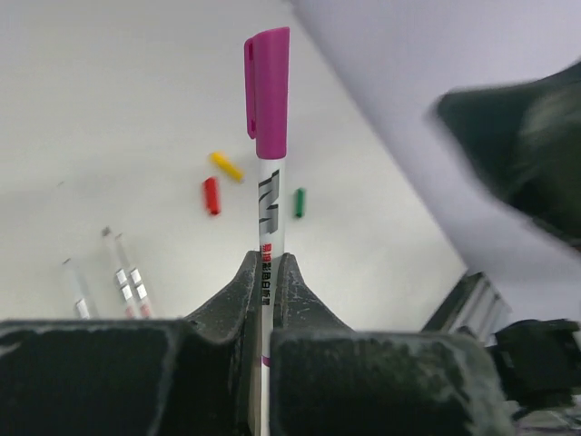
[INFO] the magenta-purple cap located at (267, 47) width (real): 0.6 in.
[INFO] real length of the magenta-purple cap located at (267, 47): 1.6 in.
